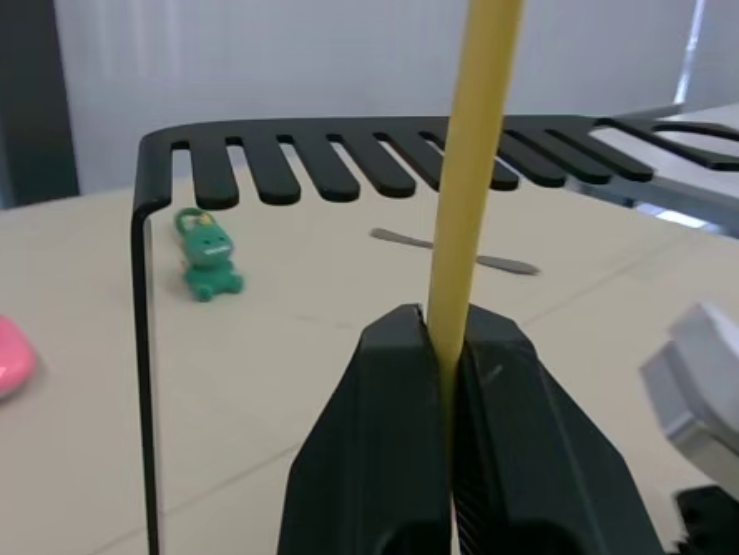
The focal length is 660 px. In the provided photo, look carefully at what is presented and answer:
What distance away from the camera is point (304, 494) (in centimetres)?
6.5

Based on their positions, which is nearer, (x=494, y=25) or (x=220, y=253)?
(x=494, y=25)

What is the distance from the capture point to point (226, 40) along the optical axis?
2.604 feet

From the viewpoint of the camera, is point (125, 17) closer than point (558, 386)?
No

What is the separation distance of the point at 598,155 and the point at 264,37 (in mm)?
761

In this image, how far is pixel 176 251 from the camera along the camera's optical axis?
19.16 inches

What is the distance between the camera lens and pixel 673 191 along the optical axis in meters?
0.885

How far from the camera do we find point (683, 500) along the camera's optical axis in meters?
0.190

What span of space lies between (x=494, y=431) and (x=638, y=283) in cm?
46.9

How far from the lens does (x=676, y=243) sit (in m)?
0.575

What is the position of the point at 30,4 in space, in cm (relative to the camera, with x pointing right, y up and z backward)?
(-33.3, 26.8, -63.7)

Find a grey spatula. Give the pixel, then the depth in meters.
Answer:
(508, 265), 0.505 meters

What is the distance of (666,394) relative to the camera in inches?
6.49

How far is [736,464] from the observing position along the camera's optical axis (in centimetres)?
15.2

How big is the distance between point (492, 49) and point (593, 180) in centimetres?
7.3

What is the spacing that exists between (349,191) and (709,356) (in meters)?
0.100

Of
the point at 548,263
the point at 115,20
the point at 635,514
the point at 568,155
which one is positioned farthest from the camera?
the point at 115,20

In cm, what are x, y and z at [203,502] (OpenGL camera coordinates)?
(-6.8, -9.2, -27.0)

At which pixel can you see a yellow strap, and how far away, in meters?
(484, 112), 0.068 meters
